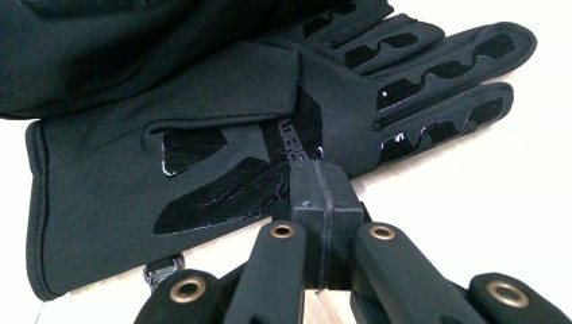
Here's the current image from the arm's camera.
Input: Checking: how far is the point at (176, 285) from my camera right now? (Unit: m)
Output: Maybe 0.058 metres.
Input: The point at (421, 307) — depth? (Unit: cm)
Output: Depth: 4.9 centimetres.
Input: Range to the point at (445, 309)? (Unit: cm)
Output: About 4.8 centimetres from the camera.
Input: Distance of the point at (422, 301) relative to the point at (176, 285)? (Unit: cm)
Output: I get 4.6 centimetres.
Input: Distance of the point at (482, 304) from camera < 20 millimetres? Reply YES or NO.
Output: NO
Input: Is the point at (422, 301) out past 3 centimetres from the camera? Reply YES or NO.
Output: YES
